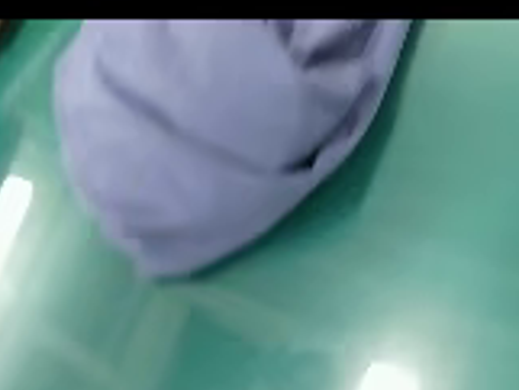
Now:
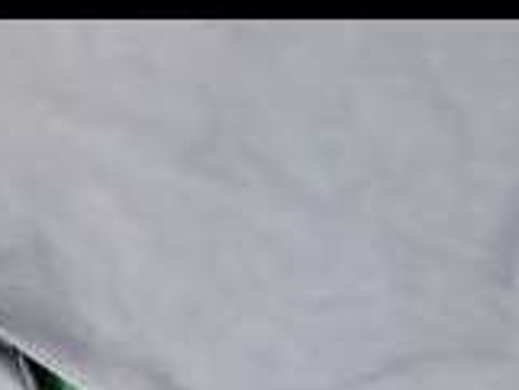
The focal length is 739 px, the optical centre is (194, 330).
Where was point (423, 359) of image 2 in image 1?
out of view
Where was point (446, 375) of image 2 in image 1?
out of view
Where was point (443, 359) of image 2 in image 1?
out of view
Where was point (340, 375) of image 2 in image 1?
out of view
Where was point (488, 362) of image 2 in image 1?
out of view
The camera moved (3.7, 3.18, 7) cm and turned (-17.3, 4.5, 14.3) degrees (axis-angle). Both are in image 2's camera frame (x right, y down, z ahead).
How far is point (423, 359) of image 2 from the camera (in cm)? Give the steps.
Match in image 1: out of view, so can't triangulate
Estimated depth ≈ 36.0 cm
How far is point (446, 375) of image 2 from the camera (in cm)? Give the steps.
Match in image 1: out of view, so can't triangulate
Estimated depth ≈ 35.6 cm
